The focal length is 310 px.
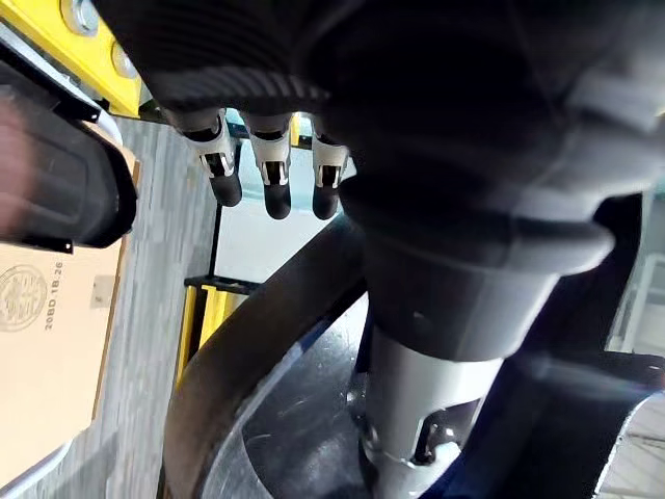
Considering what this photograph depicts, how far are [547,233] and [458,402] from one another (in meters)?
0.053

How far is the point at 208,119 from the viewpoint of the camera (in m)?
0.110

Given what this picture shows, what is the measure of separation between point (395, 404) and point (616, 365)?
0.172 meters

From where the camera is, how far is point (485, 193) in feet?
0.183

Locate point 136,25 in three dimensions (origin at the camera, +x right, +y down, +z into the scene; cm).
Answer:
(-4.1, -4.7, 6.3)

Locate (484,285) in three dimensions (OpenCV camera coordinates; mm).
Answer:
(28, 5, 62)

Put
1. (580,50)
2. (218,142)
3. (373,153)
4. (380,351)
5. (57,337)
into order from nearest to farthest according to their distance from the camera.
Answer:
(580,50), (373,153), (380,351), (218,142), (57,337)

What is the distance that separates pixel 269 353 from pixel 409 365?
0.141ft

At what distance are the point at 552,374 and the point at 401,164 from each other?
20.9 cm

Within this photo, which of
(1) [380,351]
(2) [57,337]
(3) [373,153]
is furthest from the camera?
(2) [57,337]

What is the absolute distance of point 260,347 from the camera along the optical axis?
100mm

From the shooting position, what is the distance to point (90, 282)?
1.311 feet

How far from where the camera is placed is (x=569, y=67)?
0.043 m

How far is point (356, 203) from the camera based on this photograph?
69 mm

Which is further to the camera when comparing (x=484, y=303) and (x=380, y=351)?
(x=380, y=351)

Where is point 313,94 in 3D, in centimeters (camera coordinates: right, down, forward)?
(-0.6, -3.6, 6.9)

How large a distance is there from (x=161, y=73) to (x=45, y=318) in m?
0.400

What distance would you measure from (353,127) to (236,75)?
33mm

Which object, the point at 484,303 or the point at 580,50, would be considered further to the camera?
the point at 484,303

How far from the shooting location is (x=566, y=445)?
7.54 inches

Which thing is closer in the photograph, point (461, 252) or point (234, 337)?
point (461, 252)

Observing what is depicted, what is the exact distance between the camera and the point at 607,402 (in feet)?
0.588

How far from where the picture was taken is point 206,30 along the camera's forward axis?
2.41 inches
